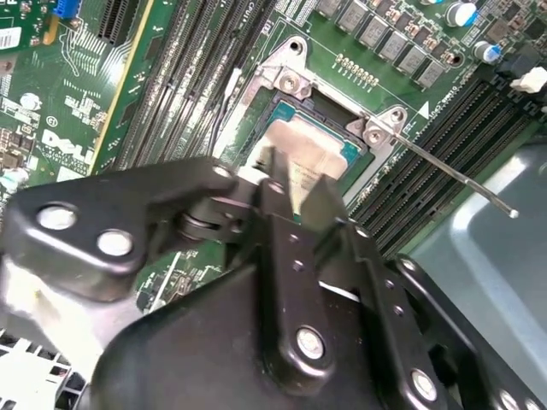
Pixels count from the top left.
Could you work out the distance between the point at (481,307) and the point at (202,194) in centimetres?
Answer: That's roughly 13.2 centimetres.
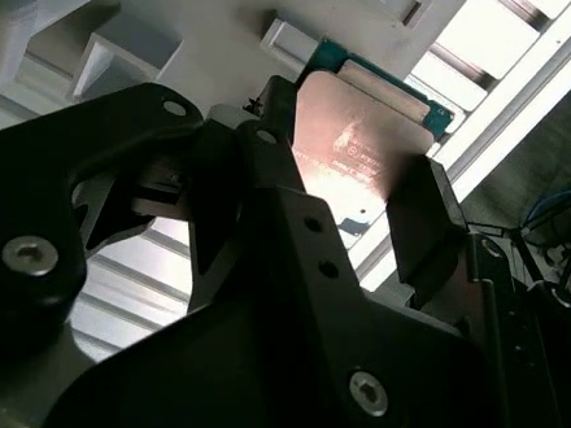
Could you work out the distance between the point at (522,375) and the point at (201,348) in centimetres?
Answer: That's roughly 4.9 centimetres.
